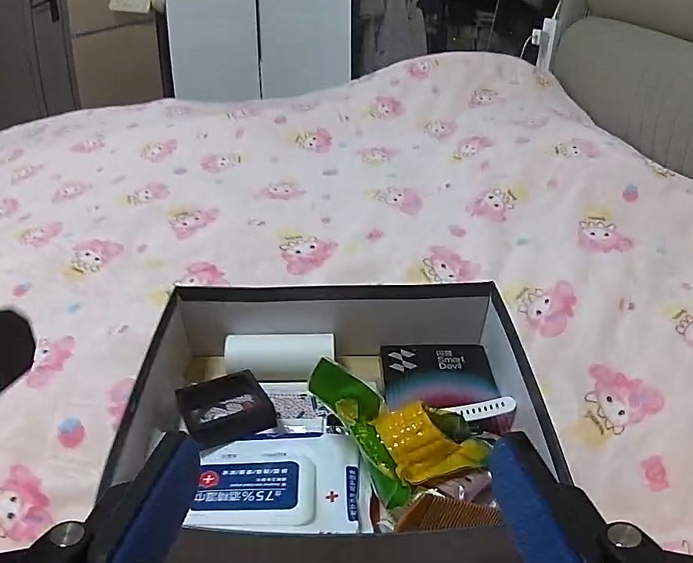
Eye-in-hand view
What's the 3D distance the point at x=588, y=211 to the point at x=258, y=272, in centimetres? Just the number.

47.1

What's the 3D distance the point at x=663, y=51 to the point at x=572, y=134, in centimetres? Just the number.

41.0

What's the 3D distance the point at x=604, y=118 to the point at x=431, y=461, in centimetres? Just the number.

101.4

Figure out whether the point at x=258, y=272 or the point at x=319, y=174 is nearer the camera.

point at x=258, y=272

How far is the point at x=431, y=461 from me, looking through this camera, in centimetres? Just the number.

30.2

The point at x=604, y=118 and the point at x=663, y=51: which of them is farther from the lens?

point at x=604, y=118

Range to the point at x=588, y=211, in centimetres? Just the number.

63.1

